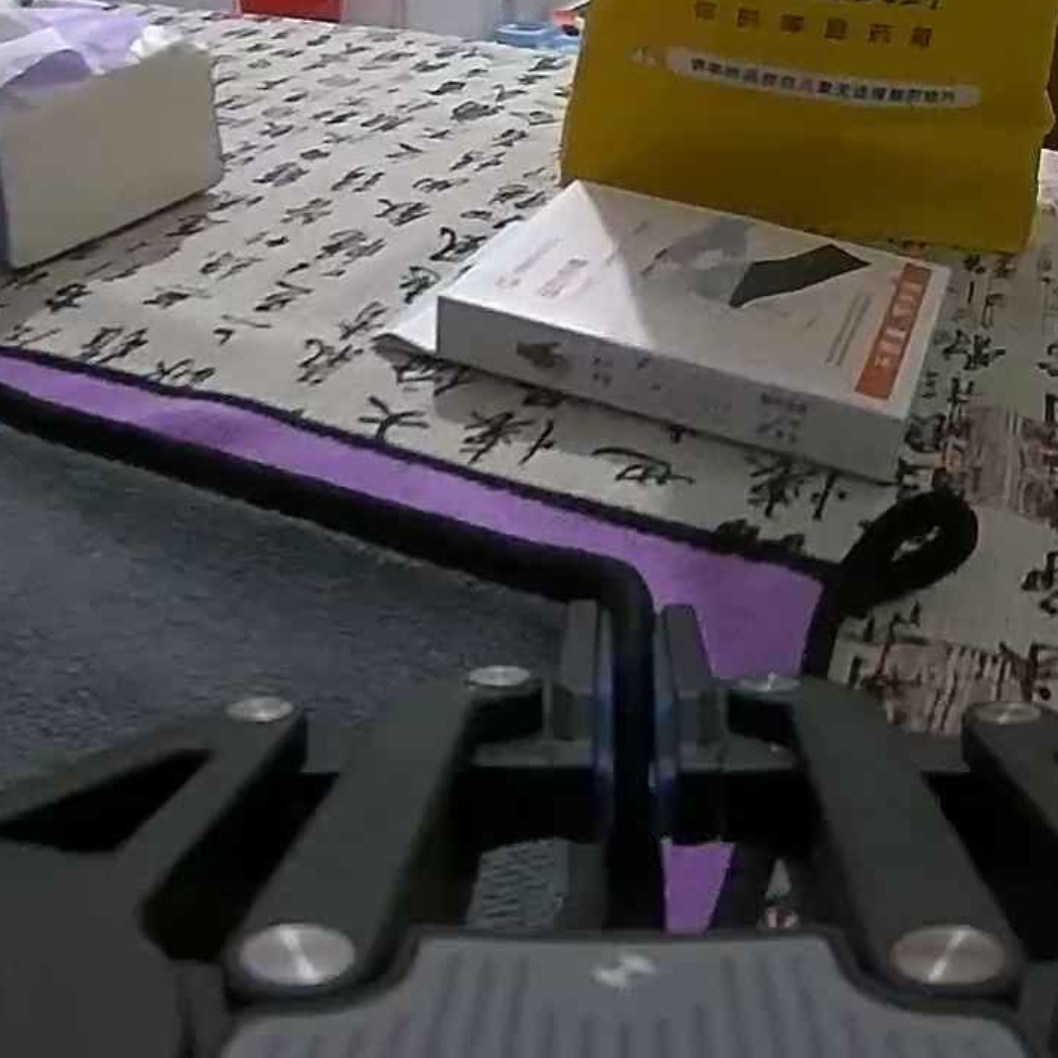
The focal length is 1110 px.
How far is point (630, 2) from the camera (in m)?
0.36
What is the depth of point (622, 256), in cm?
32.4
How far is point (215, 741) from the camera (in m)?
0.08
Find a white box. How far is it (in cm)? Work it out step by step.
Location: (777, 340)
Opposite edges: (476, 256), (920, 375)
Span in pixels = sqrt((920 - 476)^2 + (375 - 256)^2) = 460 px
Real span: about 13.0 cm
Distance = focal length * real span / span in pixels = 1110 * 13.0 / 460 = 31.4 cm
